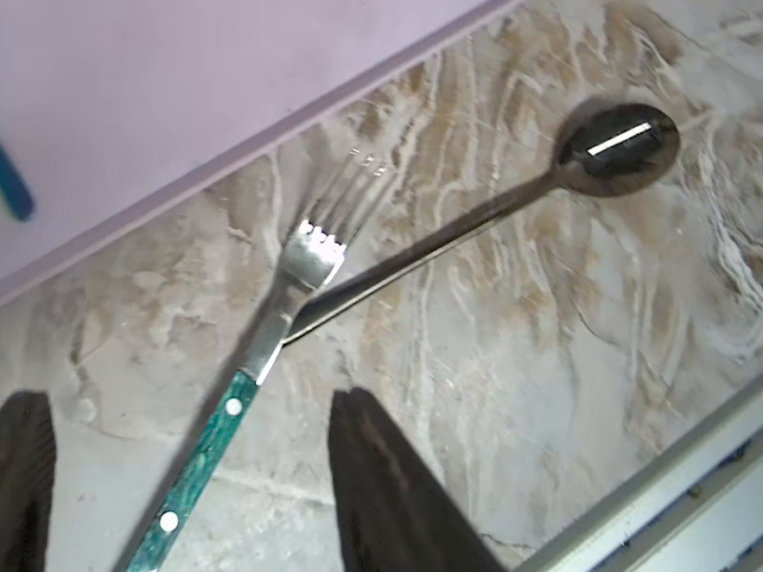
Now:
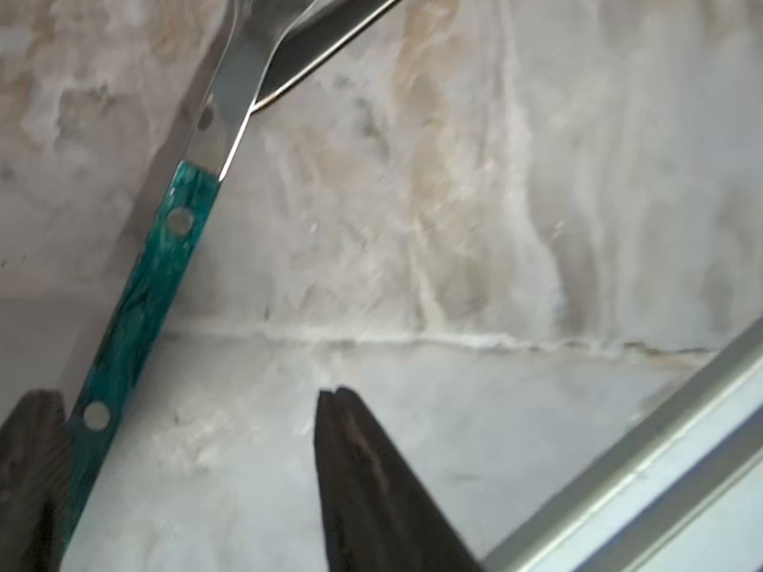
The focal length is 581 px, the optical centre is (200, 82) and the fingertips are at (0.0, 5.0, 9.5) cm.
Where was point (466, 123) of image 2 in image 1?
[397, 375]
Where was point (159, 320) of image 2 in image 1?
[214, 466]
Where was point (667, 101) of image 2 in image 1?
[512, 383]
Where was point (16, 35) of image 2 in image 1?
[154, 277]
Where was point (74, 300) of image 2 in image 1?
[161, 444]
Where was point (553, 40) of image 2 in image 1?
[449, 334]
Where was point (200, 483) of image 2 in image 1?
out of view
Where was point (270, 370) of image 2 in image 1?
[270, 512]
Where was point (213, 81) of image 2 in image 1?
[261, 325]
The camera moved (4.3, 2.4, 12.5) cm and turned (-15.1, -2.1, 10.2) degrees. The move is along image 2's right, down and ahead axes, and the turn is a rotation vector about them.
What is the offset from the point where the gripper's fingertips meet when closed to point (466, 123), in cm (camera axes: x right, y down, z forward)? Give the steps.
Match in image 1: (397, 375)
Lens distortion: small, but non-square pixels can throw off triangulation
Depth by eye: about 14.6 cm
Right of the camera = (x - centre x) * depth / focal length = (466 - 200) * 14.6 / 581 = 6.7 cm
Down from the camera = (y - centre y) * depth / focal length = (123 - 82) * 14.6 / 581 = 1.0 cm
From the fingertips = (right, down, depth) - fingertips = (6.7, 1.0, 14.6) - (0.0, 5.0, 9.5) = (6.7, -4.0, 5.1) cm
Would closing now pinch that exact spot? no
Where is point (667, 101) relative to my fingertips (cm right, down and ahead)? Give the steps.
Match in image 1: (512, 383)
Lens distortion: small
Without the rotation = (512, 383) rotated by (15.1, 2.1, -10.2) degrees = (546, 157)
Parallax in x = 546 - 667 = -121 px
Pixels from centre = 546 - 200 = 346 px
Depth = (focal length * move right - pixels from centre * move ahead) / parallax = (581 * 4.3 - 346 * 12.5) / (-121) = (2498.3 - 4325) / (-121) = -1826.7 / (-121) = 15.1 cm
Right of the camera = (x - centre x) * depth / focal length = (667 - 200) * 15.1 / 581 = 12.1 cm
Down from the camera = (y - centre y) * depth / focal length = (101 - 82) * 15.1 / 581 = 0.5 cm
From the fingertips = (right, down, depth) - fingertips = (12.1, 0.5, 15.1) - (0.0, 5.0, 9.5) = (12.1, -4.5, 5.6) cm
Would closing now pinch that exact spot? no
